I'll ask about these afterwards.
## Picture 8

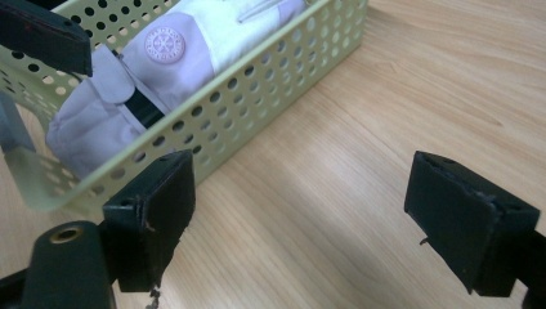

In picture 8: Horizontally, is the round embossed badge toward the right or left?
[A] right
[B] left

[B]

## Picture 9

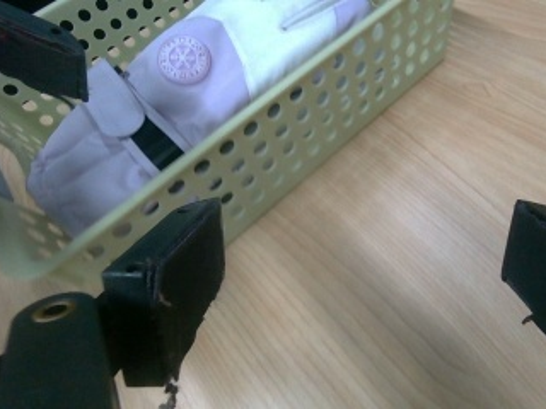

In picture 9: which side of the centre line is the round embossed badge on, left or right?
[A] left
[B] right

[A]

